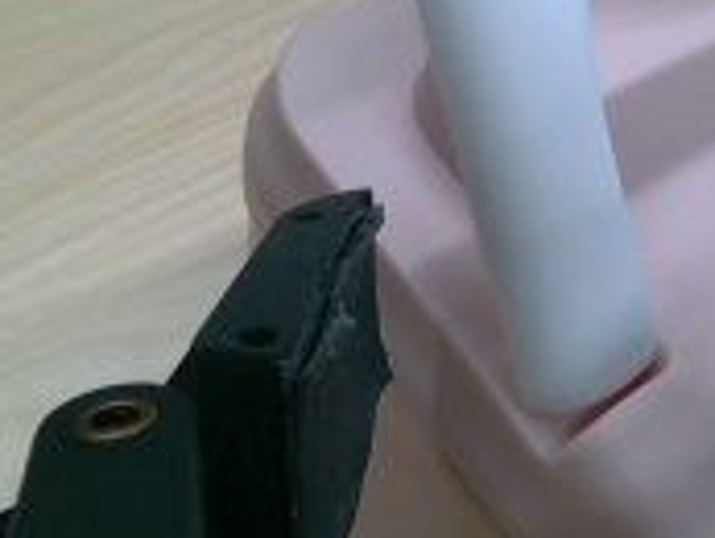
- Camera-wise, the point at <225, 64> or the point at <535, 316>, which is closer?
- The point at <535, 316>
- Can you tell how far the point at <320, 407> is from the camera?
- Approximately 7.8 centimeters
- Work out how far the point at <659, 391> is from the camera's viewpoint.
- Approximately 11.3 centimeters
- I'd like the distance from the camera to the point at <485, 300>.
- Approximately 12.3 centimeters
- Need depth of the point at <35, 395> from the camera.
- Approximately 26.3 centimeters
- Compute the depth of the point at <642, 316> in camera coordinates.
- Approximately 10.4 centimeters
